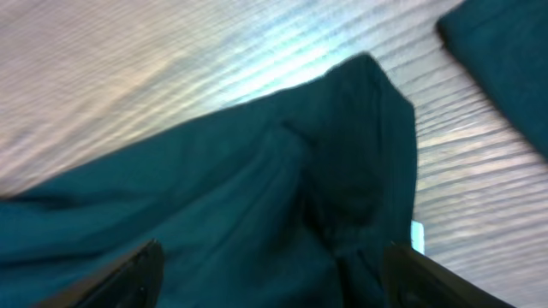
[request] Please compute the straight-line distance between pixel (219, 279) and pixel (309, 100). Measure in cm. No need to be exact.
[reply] 15 cm
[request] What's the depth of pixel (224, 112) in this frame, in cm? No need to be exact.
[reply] 21 cm
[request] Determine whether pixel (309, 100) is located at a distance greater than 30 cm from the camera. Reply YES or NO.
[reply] NO
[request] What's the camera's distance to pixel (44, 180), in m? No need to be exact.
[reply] 0.24 m
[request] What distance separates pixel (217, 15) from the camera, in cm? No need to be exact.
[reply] 20 cm
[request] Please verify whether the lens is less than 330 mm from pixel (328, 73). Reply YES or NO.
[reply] YES
